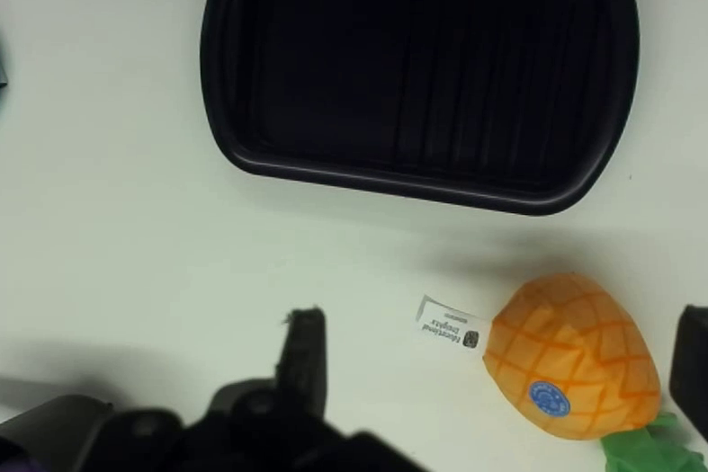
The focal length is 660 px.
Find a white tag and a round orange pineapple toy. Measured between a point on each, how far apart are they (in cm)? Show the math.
White tag: pixel (444, 322), depth ~ 43.7 cm
Round orange pineapple toy: pixel (569, 362), depth ~ 32.6 cm
Offset in the image plane ~ 4.9 cm
Depth offset = 43.7 - 32.6 = 11.1 cm
Straight-line distance = sqrt(offset in the image plane**2 + depth offset**2) = sqrt(4.9**2 + 11.1**2) = 12.1 cm
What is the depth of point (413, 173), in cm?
40.2
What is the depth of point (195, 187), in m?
0.464
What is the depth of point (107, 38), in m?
0.462
